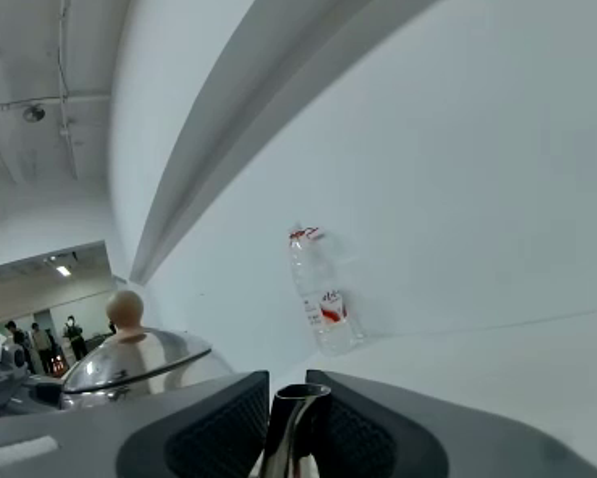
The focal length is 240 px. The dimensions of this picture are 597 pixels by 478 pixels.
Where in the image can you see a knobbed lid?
[134, 356]

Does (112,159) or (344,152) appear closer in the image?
(344,152)

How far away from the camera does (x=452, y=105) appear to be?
343 millimetres

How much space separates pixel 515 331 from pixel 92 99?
10.008 ft

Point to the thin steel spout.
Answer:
(289, 446)

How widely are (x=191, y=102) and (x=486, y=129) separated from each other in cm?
69.1

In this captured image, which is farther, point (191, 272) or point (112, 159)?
point (112, 159)

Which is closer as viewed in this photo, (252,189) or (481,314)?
(481,314)

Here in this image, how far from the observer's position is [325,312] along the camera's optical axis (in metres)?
0.52

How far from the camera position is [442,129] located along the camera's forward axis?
1.196 feet

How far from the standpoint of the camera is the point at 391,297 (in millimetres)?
494

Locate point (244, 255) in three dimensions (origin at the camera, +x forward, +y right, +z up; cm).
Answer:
(86.3, -19.5, -6.0)

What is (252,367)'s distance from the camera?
3.337ft

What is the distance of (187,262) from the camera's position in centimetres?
131.3

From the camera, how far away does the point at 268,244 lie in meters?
0.75

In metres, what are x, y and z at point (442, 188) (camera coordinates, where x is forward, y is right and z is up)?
(0.386, 0.249, 0.090)

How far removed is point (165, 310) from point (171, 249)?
946 millimetres

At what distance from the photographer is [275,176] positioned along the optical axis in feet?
2.21

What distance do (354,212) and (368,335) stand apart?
295 mm
